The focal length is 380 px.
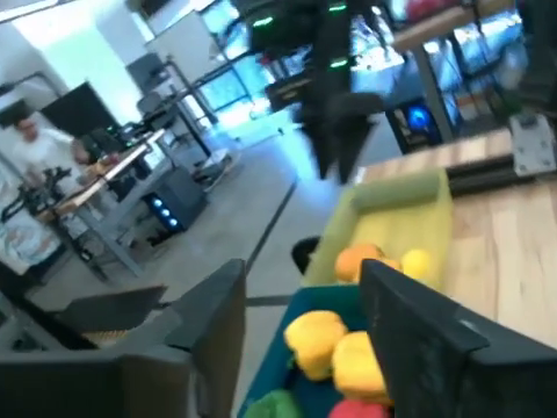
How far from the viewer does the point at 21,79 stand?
11.370 feet

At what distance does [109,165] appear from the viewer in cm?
331.2

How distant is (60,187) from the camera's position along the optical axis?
318.6 centimetres

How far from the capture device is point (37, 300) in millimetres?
4179

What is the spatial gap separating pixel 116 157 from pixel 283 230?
185.3cm

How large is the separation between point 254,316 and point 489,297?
170.9 centimetres

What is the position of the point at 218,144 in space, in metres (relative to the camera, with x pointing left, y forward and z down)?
(0.836, 5.219, -0.894)

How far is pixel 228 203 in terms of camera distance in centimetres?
358.7

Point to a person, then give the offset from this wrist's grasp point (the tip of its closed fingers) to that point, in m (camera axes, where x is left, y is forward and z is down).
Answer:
[33, 139], offset (2.106, 3.023, -0.610)

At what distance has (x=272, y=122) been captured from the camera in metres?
5.080

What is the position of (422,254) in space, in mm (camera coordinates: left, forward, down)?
(-197, 517, 63)

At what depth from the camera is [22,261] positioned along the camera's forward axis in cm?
442.1

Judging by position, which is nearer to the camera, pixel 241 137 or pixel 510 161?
pixel 510 161

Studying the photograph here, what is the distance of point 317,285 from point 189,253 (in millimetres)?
2735

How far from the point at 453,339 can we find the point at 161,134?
13.068 ft

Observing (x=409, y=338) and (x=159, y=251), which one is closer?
(x=409, y=338)

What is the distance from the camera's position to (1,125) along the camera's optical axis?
307.7 centimetres

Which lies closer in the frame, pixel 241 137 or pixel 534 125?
pixel 534 125
